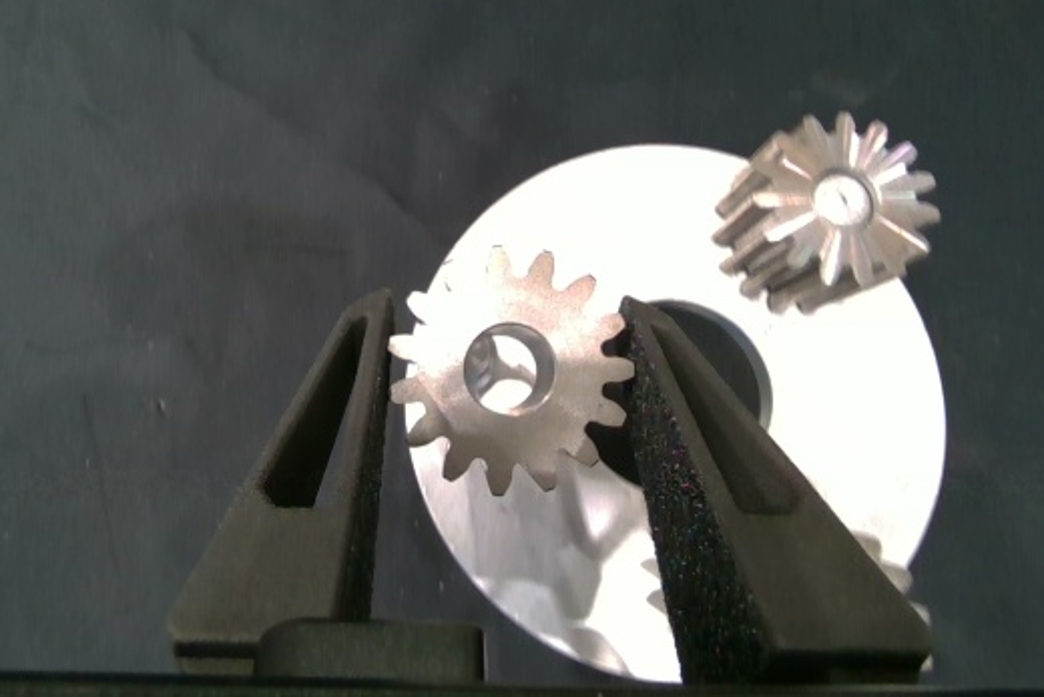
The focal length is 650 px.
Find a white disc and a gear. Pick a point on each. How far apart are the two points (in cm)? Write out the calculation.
White disc: at (555, 553), depth ≈ 16.4 cm
Gear: at (500, 306), depth ≈ 10.6 cm
Gap across the image ≈ 6.2 cm
Depth gap = 16.4 − 10.6 = 5.8 cm
Total distance = √(gap across the image² + depth gap²) = √(6.2² + 5.8²) = 8.5 cm
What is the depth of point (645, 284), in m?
0.176
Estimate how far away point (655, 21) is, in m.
0.199
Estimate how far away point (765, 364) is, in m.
0.171
